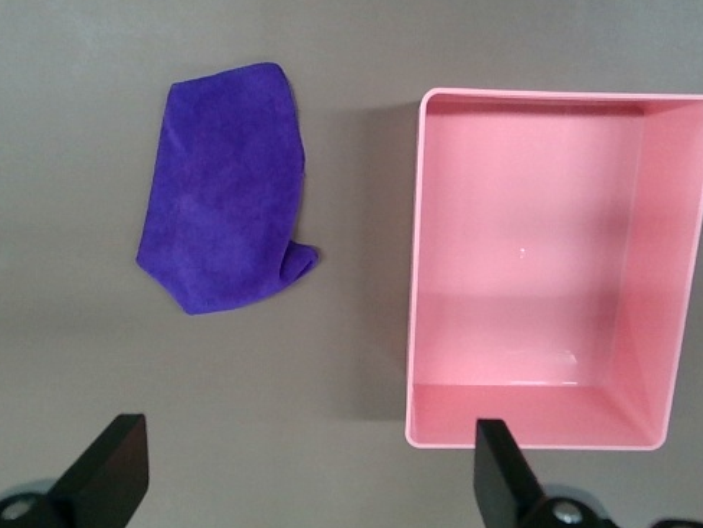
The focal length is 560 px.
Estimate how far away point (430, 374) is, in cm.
60.3
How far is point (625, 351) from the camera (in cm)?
57.7
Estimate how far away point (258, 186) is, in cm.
55.5
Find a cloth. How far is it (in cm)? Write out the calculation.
Pixel: (229, 186)
Endpoints: (202, 79), (235, 307)
Size in the image = √((235 - 202)² + (307 - 79)²) = 230 px
True size ≈ 23.2 cm
Distance = focal length · true size / size in the image = 560 · 23.2 / 230 = 56.5 cm
